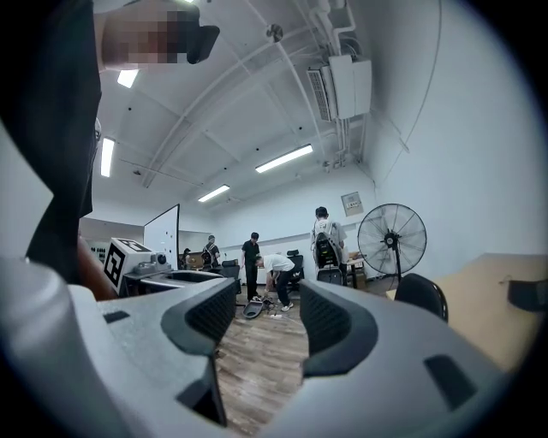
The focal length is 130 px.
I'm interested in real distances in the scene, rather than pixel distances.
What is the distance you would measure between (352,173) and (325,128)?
1573 millimetres

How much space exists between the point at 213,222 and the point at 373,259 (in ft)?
17.604

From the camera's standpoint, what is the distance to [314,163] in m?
3.341

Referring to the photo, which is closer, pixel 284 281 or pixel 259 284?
pixel 284 281

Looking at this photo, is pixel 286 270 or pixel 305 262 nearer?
pixel 286 270

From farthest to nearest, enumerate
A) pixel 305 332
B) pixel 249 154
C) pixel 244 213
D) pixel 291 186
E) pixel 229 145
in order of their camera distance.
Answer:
pixel 244 213, pixel 291 186, pixel 249 154, pixel 229 145, pixel 305 332

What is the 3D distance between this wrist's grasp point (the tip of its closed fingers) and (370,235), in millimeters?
1735

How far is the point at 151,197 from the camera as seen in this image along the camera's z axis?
3.414 meters

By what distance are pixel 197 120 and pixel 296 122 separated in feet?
6.304

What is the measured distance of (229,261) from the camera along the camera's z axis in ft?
10.423

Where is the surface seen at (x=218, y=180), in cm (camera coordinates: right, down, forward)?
(-144.6, -125.3, 382.4)

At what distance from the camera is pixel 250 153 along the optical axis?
300.2cm

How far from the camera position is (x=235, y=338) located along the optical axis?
1414 mm

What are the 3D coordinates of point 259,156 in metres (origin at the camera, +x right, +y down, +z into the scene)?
(-0.154, -1.621, 3.117)

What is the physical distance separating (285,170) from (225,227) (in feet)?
10.489

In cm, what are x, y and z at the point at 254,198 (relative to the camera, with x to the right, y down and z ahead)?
(-37.1, -75.8, 457.6)

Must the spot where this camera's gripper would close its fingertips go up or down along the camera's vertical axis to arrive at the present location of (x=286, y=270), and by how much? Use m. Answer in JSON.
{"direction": "down", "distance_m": 0.907}

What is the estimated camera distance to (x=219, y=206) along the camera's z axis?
5.191 m

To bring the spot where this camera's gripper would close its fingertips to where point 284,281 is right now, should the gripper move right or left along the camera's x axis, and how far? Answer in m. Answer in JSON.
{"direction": "right", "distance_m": 0.384}

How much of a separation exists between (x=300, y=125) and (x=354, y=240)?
9.937 ft

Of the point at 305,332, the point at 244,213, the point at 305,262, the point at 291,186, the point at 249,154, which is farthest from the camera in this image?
the point at 244,213

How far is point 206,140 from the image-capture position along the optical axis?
2451 millimetres

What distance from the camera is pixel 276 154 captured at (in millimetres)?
3069

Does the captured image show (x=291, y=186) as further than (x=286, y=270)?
Yes

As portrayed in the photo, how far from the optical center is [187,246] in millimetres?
4713

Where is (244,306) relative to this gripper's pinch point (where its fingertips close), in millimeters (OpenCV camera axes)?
(-434, 1819, 2359)

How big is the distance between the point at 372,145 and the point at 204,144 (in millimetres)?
3689
